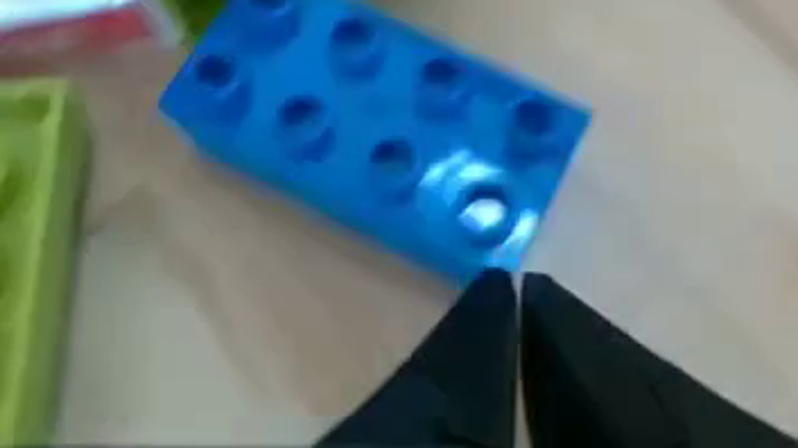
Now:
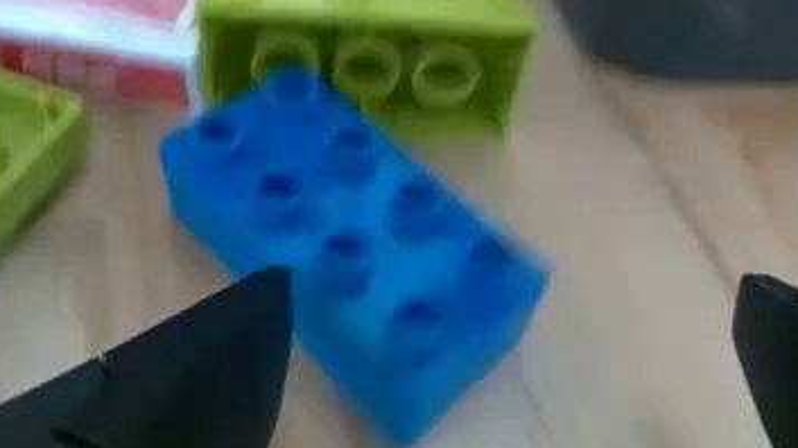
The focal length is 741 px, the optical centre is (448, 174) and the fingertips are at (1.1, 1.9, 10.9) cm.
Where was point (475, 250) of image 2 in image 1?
[518, 111]
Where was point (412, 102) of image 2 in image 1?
out of view
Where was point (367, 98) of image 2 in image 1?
out of view
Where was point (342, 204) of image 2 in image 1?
[370, 108]
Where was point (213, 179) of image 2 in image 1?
[236, 127]
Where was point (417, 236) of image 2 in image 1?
[452, 115]
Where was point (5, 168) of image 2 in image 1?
[31, 181]
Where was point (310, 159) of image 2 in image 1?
[319, 69]
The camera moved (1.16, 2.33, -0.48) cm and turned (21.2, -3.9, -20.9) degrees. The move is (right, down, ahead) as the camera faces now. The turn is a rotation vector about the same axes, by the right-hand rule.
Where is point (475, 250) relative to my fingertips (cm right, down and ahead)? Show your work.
Same point in image 1: (518, 111)
Lens distortion: small
With the camera's turn undone = (518, 111) rotated by (-21.2, 3.9, 20.9) degrees = (540, 427)
Parallax in y = 427 - 250 = 177 px
Pixels from centre = 427 - 174 = 253 px
Depth = (focal length * move down - pixels from centre * move ahead) / parallax = (741 * 2.33 - 253 * (-0.48)) / 177 = (1726.53 - (-121.44)) / 177 = 1847.97 / 177 = 10.4 cm
Right of the camera = (x - centre x) * depth / focal length = (475 - 448) * 10.4 / 741 = 0.4 cm
Down from the camera = (y - centre y) * depth / focal length = (250 - 174) * 10.4 / 741 = 1.1 cm
From the fingertips = (right, down, depth) - fingertips = (0.4, 1.1, 10.4) - (1.1, 1.9, 10.9) = (-0.7, -0.8, -0.5) cm
If I closed now, would that point be between the fingertips? yes
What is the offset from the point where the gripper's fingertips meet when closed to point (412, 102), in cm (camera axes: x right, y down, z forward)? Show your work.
Same point in image 1: out of view, so can't triangulate
Estimated depth: about 16.0 cm
Right of the camera = (x - centre x) * depth / focal length = (412 - 448) * 16.0 / 741 = -0.8 cm
Down from the camera = (y - centre y) * depth / focal length = (102 - 174) * 16.0 / 741 = -1.6 cm
From the fingertips = (right, down, depth) - fingertips = (-0.8, -1.6, 16.0) - (1.1, 1.9, 10.9) = (-1.9, -3.5, 5.1) cm
If I closed now, would that point be between the fingertips? no
